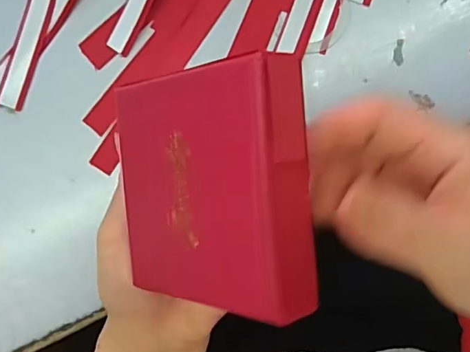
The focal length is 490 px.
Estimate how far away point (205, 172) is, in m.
0.18
